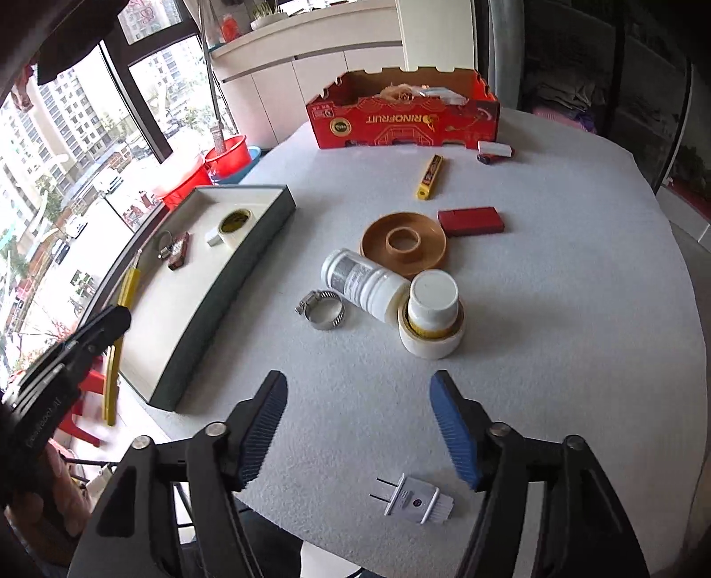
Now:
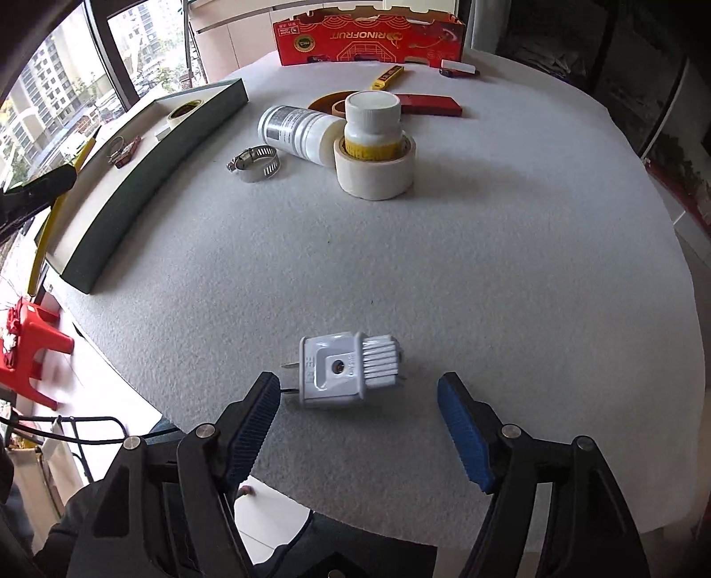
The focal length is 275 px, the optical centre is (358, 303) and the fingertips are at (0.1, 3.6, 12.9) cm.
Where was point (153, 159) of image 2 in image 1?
[218, 287]
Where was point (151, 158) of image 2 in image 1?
[216, 287]
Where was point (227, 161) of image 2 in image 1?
[293, 301]
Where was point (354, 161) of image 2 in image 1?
[417, 337]
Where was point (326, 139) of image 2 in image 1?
[391, 307]
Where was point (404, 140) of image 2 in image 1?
[458, 313]
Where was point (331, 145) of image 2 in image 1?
[395, 311]
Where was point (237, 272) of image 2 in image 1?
[325, 424]
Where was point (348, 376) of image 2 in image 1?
[421, 510]
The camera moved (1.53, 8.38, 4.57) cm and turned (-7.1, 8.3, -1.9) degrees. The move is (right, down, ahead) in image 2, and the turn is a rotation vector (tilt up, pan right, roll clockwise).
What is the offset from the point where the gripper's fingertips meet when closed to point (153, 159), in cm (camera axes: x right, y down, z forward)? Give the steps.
In image 1: (218, 287)
Lens distortion: too large to triangulate
Depth by eye ≈ 17.0 cm
Right of the camera ≈ -18.7 cm
Down from the camera ≈ -13.1 cm
Offset = (right, down, depth) - fingertips = (-18.7, -13.1, 17.0) - (0.1, 3.6, 12.9) = (-18.8, -16.7, 4.1) cm
Between the fingers? no
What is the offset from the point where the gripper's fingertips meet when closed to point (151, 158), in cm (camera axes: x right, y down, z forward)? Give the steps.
In image 1: (216, 287)
Lens distortion: too large to triangulate
Depth by eye ≈ 16.8 cm
Right of the camera ≈ -18.7 cm
Down from the camera ≈ -13.1 cm
Offset = (right, down, depth) - fingertips = (-18.7, -13.1, 16.8) - (0.1, 3.6, 12.9) = (-18.8, -16.7, 3.9) cm
Between the fingers? no
